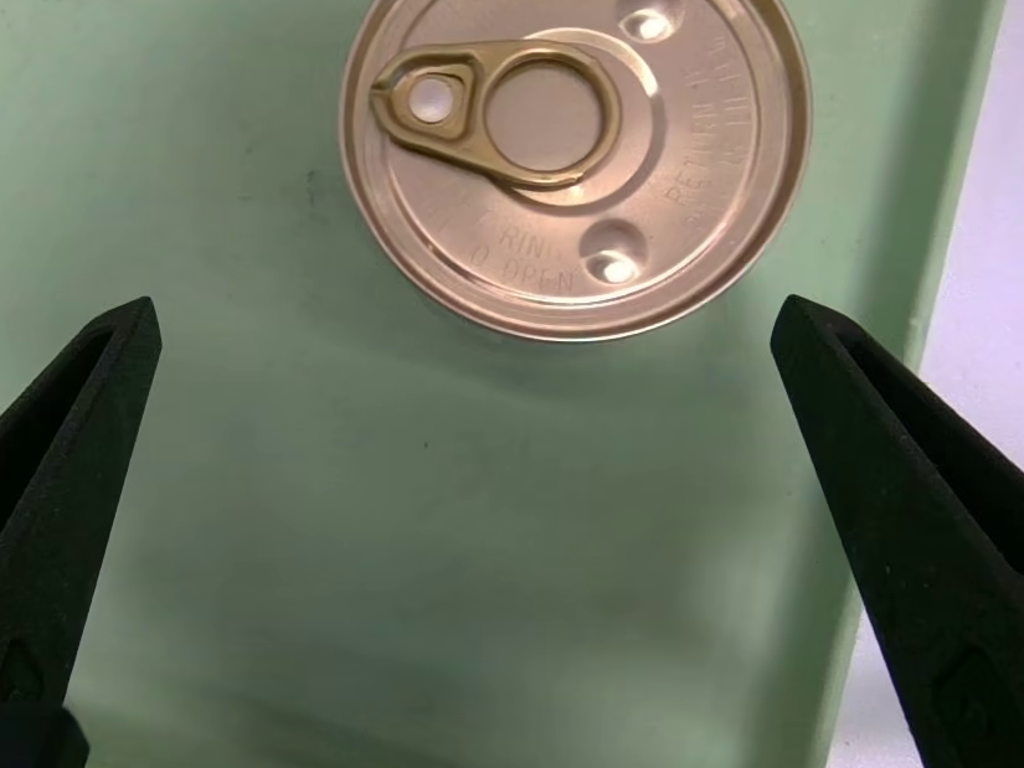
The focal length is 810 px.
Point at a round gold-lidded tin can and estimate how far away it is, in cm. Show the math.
Pixel: (577, 99)
Endpoints: (340, 123), (808, 123)
Span in the image = 808 - 340 = 468 px
Physical span ~ 6.7 cm
Depth = focal length * physical span / span in the image = 810 * 6.7 / 468 = 11.6 cm
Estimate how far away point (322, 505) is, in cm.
15.1
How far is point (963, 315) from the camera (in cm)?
14.5
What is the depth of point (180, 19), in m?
0.162
